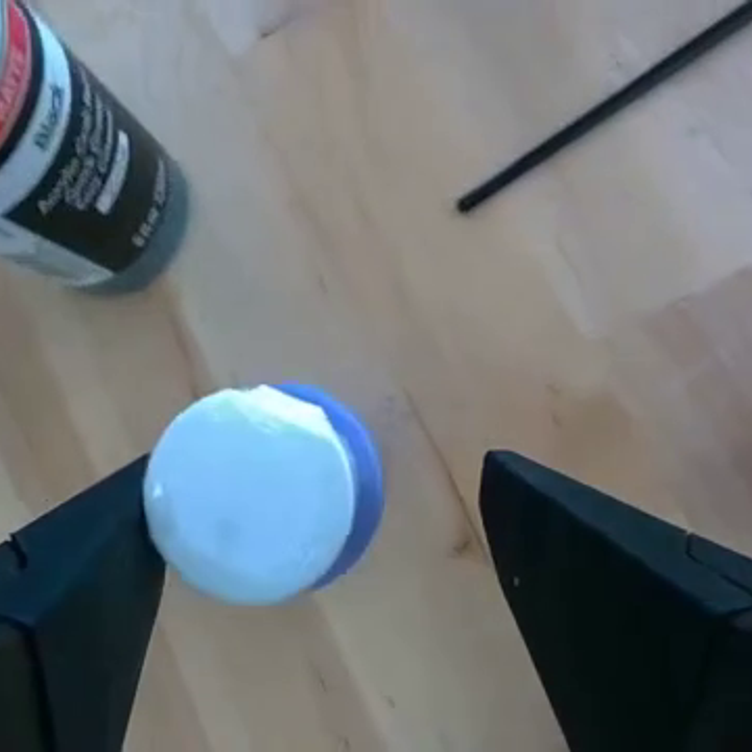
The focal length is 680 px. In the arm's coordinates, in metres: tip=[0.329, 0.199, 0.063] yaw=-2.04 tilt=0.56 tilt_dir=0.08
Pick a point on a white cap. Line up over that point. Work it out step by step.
White cap: at (251, 481)
Where the gripper would land: (344, 485)
Gap right in the picture ≈ -0.004 m
Gap up in the picture ≈ 0.002 m
Picture right, in the arm's axes = (cos(yaw), sin(yaw)) = (cos(-2.04), sin(-2.04)) = (-0.452, -0.892)
Picture up, in the arm's axes = (-sin(yaw), cos(yaw)) = (0.892, -0.452)
Move = gap right × picture right + gap up × picture up = -0.004 × (-0.452, -0.892) + 0.002 × (0.892, -0.452) = (0.004, 0.003) m
Goal = tip + move = (0.329, 0.199) + (0.004, 0.003) = (0.333, 0.202) m
Length of the move = √(0.004² + 0.003²) = 0.005 m
Lined up already (within 0.02 m)? 0.005 < 0.02, so yes
